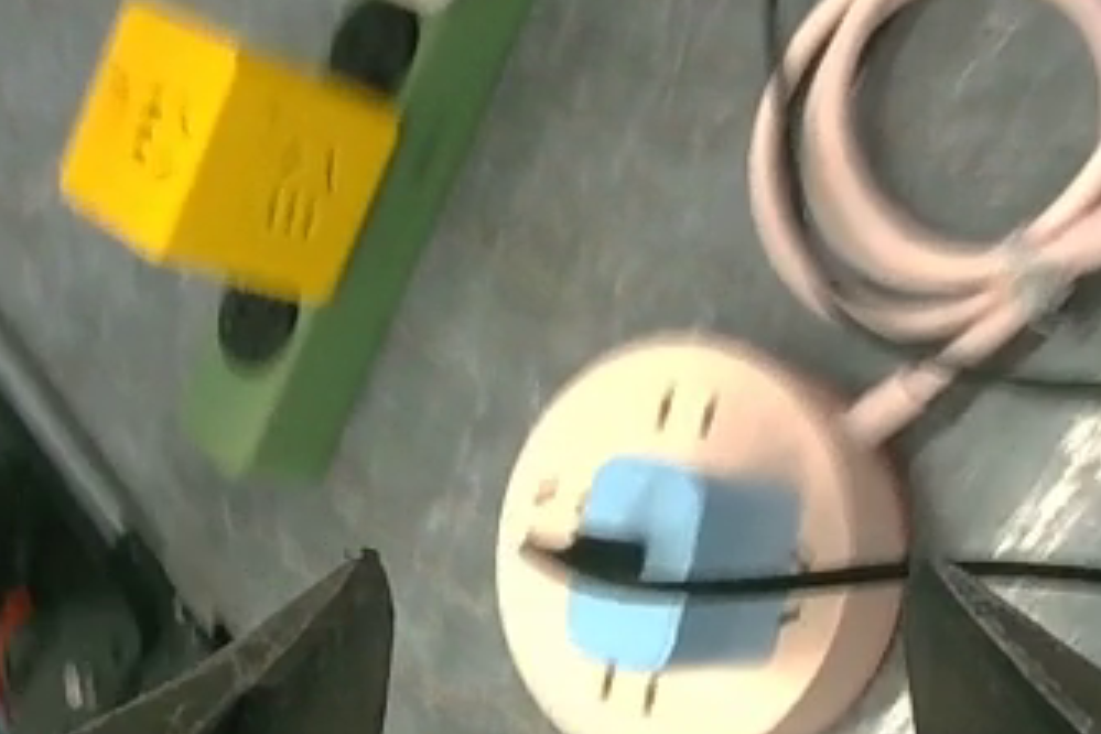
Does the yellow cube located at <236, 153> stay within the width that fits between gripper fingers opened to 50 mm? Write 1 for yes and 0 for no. 0
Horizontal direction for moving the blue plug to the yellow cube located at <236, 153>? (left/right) left
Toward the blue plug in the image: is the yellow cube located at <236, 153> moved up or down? down
